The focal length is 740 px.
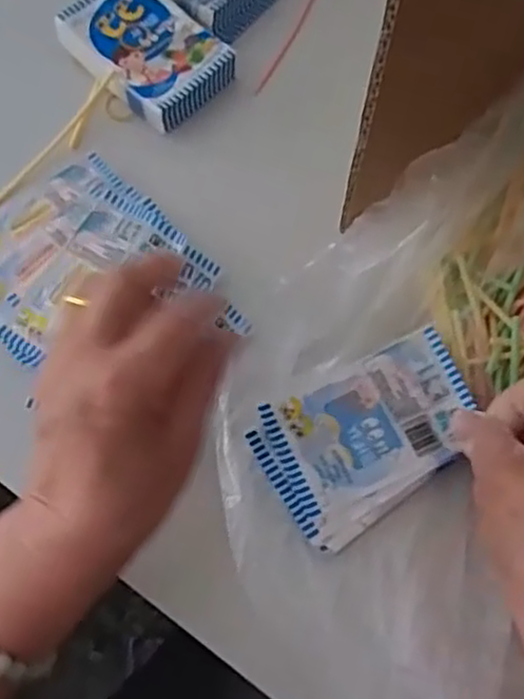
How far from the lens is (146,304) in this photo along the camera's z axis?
31.6 centimetres

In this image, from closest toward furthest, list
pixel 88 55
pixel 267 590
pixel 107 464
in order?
1. pixel 107 464
2. pixel 267 590
3. pixel 88 55

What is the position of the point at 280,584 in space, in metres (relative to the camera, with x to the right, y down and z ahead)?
(0.010, 0.121, 0.379)

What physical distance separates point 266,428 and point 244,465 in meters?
0.024

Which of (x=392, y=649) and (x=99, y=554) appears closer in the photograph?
(x=99, y=554)

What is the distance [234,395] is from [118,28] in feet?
0.869

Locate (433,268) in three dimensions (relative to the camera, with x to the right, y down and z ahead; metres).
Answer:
(0.096, -0.045, 0.419)

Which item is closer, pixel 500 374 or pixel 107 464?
pixel 107 464

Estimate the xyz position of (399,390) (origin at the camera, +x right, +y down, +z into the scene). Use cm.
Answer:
(7.3, 2.2, 39.9)

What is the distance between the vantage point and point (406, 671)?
1.098 feet

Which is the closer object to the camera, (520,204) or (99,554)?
(99,554)

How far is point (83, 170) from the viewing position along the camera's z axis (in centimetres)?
47.5

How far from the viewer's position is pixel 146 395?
296mm

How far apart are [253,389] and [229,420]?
2.5 cm

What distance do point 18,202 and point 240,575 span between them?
267 millimetres

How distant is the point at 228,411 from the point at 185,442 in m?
0.091

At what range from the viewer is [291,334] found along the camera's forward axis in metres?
0.431

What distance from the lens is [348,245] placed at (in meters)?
0.392

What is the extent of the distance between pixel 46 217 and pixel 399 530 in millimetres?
277

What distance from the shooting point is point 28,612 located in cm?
30.1

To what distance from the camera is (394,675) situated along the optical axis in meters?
0.337

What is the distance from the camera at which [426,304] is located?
423mm

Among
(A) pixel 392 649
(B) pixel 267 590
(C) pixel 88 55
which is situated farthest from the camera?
(C) pixel 88 55
